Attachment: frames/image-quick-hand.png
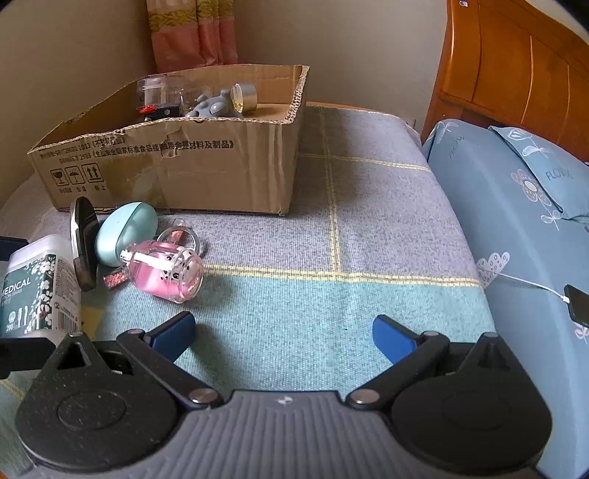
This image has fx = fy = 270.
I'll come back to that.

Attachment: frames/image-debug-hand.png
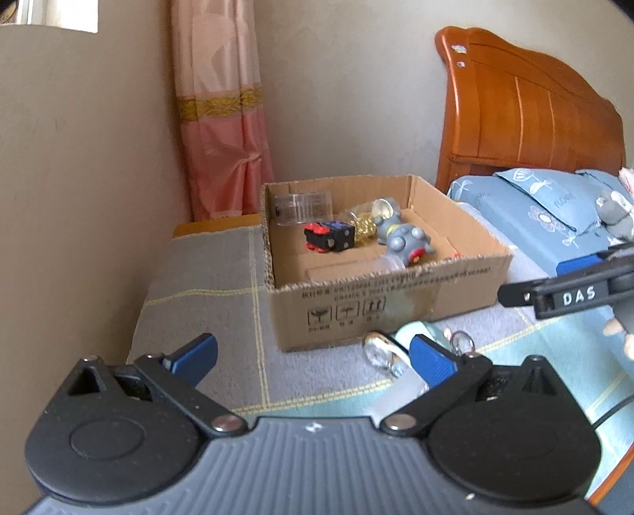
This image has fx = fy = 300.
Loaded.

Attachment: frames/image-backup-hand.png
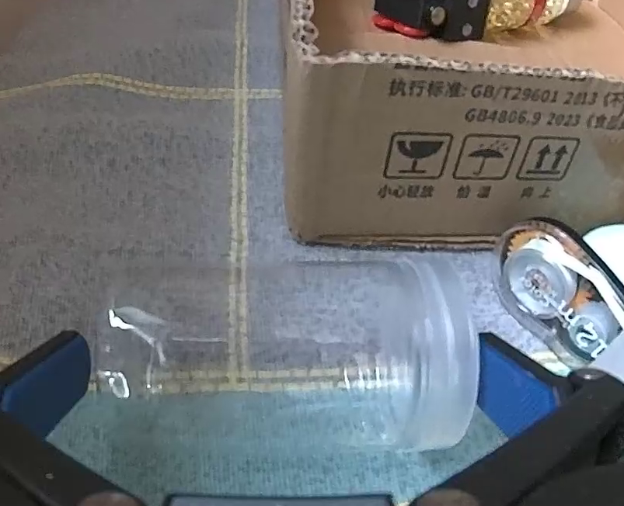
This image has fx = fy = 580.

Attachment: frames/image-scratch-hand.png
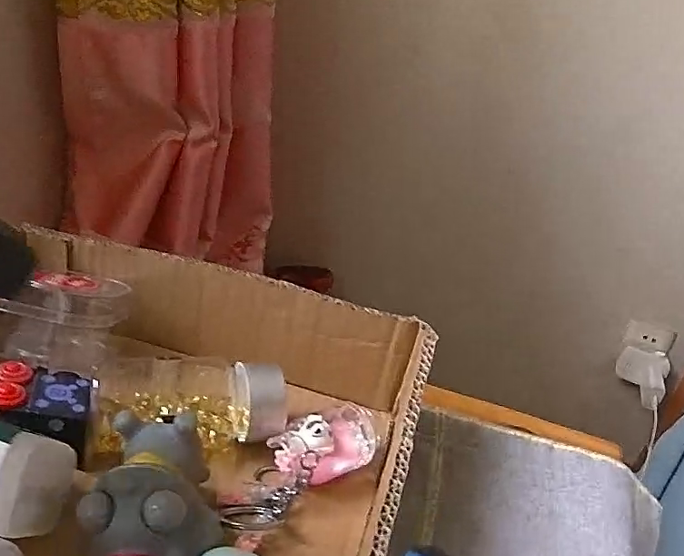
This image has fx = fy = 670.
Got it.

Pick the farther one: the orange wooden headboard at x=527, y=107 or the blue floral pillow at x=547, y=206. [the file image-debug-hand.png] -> the orange wooden headboard
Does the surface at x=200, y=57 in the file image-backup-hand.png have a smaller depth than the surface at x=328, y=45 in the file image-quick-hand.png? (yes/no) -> yes
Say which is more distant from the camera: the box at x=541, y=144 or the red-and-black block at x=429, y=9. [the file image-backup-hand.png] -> the red-and-black block
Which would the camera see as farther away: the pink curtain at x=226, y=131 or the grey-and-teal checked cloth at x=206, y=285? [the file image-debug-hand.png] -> the pink curtain
